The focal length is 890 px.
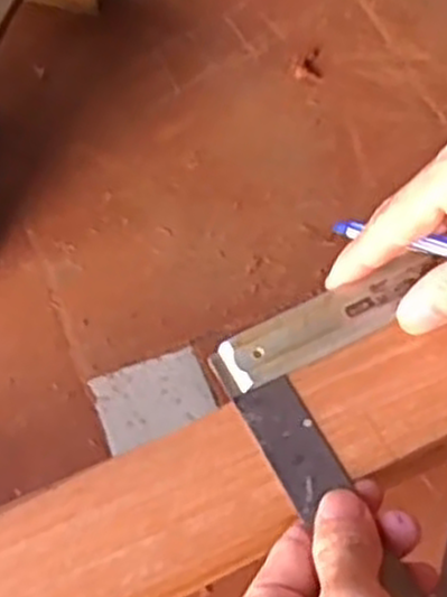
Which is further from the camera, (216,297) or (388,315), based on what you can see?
(216,297)

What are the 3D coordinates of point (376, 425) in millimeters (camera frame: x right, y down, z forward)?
(64, 53, 376)

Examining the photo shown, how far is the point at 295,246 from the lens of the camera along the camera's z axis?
60.5 centimetres

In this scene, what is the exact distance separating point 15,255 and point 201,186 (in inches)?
5.45

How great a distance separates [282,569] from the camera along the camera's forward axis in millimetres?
339

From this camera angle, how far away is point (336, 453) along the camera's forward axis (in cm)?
37.0

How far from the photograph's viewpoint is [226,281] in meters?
0.59

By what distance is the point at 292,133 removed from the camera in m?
0.65

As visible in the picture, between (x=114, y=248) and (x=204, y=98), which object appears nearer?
(x=114, y=248)

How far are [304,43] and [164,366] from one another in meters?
0.29

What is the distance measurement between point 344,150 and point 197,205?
113 millimetres

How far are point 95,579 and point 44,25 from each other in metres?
0.50

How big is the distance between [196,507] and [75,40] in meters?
0.46

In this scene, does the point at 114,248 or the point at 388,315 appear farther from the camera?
the point at 114,248

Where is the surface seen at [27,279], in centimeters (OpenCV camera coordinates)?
(-13.4, -1.3, 59.7)

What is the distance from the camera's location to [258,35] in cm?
70.2

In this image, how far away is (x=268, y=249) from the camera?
23.80 inches

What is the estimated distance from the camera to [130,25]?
0.70m

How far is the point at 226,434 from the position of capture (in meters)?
0.38

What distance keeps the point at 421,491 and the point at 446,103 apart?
322 mm

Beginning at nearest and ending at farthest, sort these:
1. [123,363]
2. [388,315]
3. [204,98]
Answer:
[388,315], [123,363], [204,98]

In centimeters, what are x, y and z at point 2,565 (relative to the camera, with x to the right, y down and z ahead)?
(-8.9, 10.8, 34.7)

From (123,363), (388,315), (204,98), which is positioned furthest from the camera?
(204,98)
